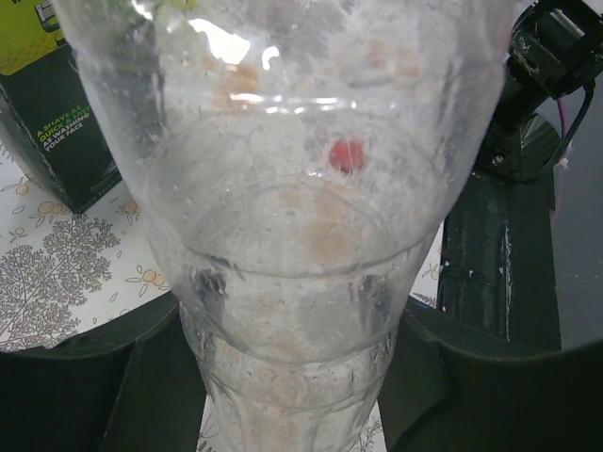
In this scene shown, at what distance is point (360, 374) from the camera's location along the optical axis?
87 millimetres

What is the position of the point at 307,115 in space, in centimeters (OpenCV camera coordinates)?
(0.2, -1.7, 5.5)

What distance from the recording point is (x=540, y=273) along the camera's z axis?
36.2cm

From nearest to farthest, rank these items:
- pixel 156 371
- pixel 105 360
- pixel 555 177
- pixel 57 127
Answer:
1. pixel 105 360
2. pixel 156 371
3. pixel 57 127
4. pixel 555 177

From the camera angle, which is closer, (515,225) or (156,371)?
(156,371)

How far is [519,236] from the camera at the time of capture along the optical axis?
378 mm

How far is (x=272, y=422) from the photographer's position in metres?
0.094

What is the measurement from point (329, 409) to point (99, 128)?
0.232 m

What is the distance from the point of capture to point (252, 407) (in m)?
0.090

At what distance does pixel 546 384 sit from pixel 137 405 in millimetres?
71

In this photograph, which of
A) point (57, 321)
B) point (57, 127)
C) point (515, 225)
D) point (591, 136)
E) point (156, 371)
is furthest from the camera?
point (591, 136)

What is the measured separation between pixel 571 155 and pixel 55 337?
0.575m

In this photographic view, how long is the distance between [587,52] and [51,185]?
44.4 centimetres

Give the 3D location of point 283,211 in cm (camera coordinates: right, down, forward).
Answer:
(-0.2, -0.3, 6.0)

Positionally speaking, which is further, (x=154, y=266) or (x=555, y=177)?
(x=555, y=177)

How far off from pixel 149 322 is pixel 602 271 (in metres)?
0.467

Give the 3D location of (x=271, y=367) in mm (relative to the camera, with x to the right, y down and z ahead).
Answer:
(-5, 30, 79)

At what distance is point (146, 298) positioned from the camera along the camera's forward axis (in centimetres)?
26.8

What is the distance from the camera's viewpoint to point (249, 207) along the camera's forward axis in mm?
61

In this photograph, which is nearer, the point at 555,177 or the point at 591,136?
the point at 555,177

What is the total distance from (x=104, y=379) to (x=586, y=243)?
48.6cm

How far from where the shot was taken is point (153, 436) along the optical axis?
0.270ft

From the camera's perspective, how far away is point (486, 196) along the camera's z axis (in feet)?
1.296
